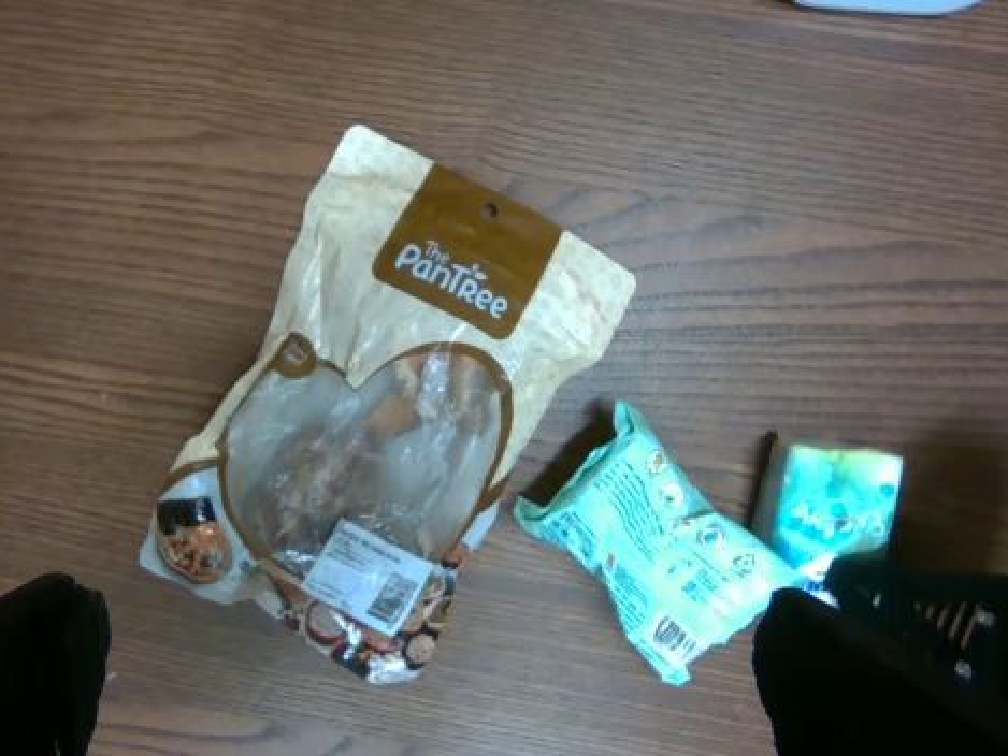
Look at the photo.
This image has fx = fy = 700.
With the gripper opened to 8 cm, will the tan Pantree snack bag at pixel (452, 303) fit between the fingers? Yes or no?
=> no
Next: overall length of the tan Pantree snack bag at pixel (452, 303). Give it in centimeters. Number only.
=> 21.7
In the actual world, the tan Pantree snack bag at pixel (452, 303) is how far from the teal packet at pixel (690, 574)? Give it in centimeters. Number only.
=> 16.1
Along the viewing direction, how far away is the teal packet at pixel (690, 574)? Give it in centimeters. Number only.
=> 31.1
